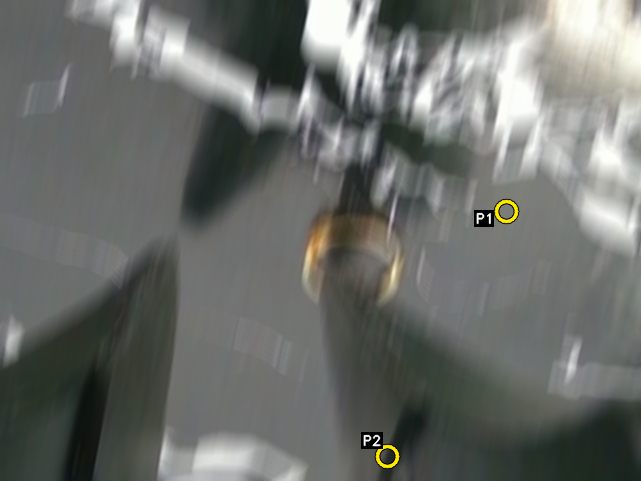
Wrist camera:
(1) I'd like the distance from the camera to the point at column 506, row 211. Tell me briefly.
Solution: Approximately 0.145 m.
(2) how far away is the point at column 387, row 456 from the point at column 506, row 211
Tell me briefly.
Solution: I get 0.073 m.
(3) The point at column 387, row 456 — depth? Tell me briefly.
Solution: About 0.086 m from the camera.
